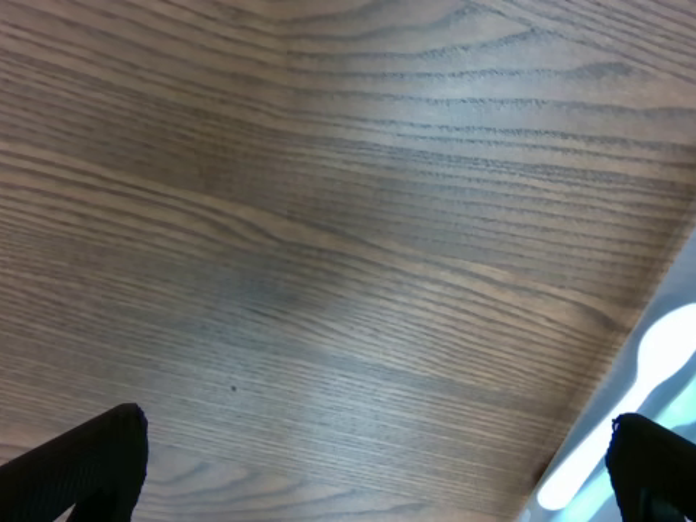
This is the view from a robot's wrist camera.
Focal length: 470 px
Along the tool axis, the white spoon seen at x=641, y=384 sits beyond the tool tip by 15.4 centimeters.
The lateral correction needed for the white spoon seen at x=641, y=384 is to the right.
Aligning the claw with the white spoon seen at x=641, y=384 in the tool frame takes 16.0 centimeters right and 12.1 centimeters down.
